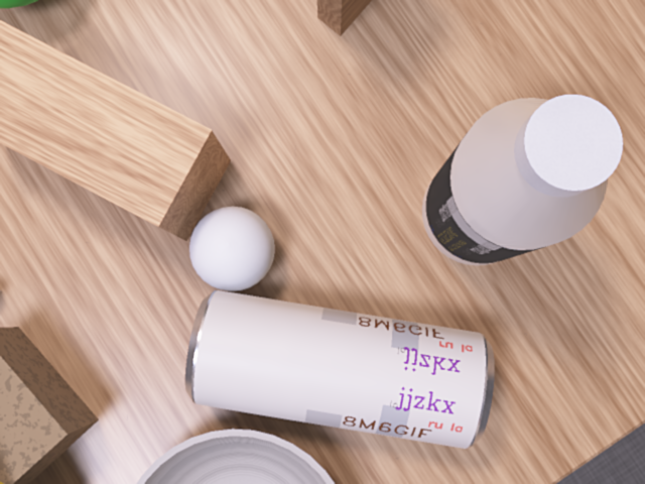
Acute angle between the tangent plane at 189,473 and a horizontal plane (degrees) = 39
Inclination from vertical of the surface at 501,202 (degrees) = 26
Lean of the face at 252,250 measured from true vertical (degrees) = 54
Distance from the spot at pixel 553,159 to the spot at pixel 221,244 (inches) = 6.4
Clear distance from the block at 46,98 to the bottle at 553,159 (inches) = 4.0
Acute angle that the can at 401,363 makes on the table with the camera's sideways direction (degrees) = 9
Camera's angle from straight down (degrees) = 6
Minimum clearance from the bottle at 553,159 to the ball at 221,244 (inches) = 3.0
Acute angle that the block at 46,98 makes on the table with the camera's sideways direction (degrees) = 28
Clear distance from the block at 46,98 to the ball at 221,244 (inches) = 0.2
